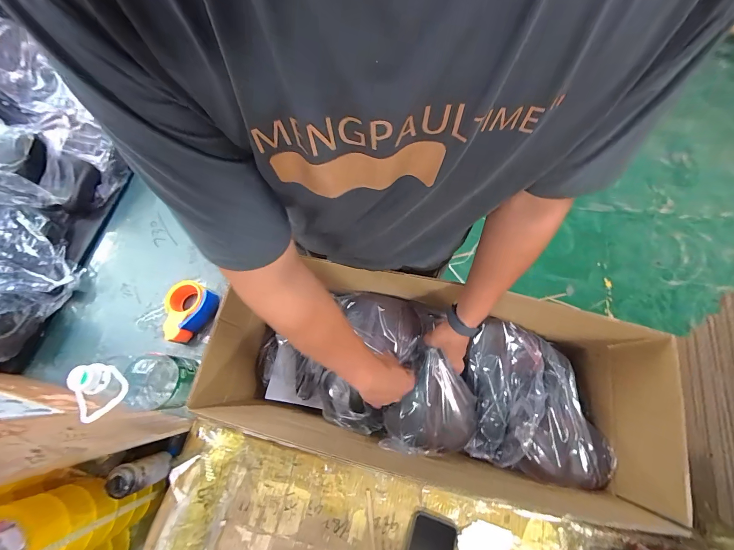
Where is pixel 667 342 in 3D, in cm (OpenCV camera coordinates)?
(53.4, 12.0, 55.4)

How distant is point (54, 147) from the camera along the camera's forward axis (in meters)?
0.787

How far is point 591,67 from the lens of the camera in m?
0.193

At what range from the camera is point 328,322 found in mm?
400

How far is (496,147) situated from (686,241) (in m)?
2.088

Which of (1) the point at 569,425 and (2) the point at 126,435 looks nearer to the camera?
(2) the point at 126,435

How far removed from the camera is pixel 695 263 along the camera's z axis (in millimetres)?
1580

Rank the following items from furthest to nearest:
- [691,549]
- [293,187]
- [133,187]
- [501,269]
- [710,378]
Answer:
[133,187] > [710,378] > [691,549] > [501,269] > [293,187]

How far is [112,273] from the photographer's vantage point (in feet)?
2.690

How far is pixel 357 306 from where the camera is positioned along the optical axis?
716 mm

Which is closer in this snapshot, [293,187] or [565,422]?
[293,187]

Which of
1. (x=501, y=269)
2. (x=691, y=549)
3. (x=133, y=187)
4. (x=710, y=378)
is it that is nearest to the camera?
(x=501, y=269)

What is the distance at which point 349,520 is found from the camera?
57.6cm

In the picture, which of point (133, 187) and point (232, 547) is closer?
point (232, 547)

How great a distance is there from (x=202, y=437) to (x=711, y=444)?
1.109 m

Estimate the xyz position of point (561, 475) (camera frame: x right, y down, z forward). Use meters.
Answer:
(0.364, 0.376, 0.584)

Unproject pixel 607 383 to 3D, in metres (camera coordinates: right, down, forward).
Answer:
(0.512, 0.231, 0.666)

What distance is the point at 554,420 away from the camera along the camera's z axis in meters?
0.610

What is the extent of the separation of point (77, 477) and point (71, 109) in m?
0.818

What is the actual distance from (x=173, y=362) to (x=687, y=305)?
211.0cm

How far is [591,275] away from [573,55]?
1655 millimetres

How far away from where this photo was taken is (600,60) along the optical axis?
19.0cm

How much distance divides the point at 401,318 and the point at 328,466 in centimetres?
32.4
